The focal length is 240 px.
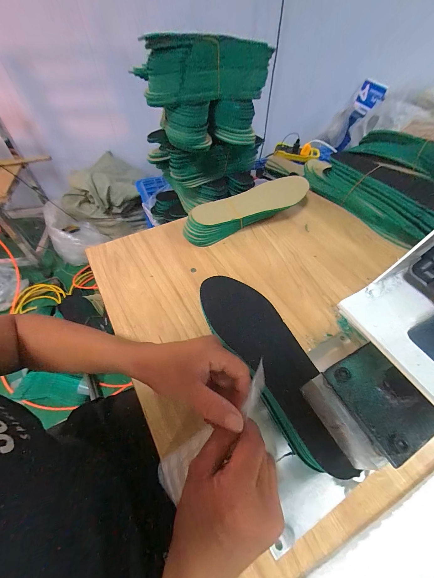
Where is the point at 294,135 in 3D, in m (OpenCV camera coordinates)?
(0.349, -0.692, 1.060)

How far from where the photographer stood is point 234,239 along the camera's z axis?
0.49 m

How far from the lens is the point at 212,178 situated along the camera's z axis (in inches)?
26.91

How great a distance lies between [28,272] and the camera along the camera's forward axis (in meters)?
1.27

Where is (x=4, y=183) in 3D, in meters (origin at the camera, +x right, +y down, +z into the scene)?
(-1.011, -0.501, 1.121)

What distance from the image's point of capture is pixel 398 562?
0.23 metres

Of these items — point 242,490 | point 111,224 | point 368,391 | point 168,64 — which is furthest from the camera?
point 111,224

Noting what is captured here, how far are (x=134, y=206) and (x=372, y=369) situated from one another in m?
1.21

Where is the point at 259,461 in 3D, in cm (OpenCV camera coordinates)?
(3.4, 13.8, 18.8)

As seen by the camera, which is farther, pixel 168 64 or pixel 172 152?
pixel 172 152

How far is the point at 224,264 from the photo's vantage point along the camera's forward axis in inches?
17.71

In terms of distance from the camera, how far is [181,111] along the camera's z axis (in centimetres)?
53.8

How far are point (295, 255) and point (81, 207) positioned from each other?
1.19 meters

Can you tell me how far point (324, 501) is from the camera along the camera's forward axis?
0.26 metres

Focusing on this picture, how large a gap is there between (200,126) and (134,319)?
0.46m

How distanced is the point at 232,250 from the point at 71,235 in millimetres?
1192

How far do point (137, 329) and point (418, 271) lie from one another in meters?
0.34

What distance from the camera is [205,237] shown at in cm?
46.2

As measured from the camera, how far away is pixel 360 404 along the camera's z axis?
198 millimetres

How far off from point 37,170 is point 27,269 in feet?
1.68

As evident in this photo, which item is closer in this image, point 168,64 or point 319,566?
point 319,566

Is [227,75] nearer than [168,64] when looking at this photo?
No

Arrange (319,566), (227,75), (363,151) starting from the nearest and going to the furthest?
1. (319,566)
2. (227,75)
3. (363,151)
